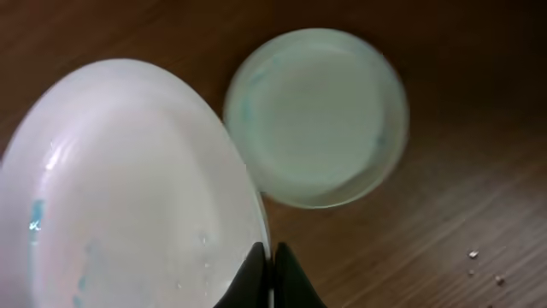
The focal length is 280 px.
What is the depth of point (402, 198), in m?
0.31
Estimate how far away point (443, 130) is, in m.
0.31
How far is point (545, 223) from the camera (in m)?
0.30
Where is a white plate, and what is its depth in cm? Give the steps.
Pixel: (316, 115)
Endpoints: (279, 37), (359, 196)
Apparent size = sqrt((359 - 279)^2 + (196 - 37)^2) = 178 px
True size ≈ 19.9 cm
Distance = focal length * true size / apparent size = 280 * 19.9 / 178 = 31.3 cm
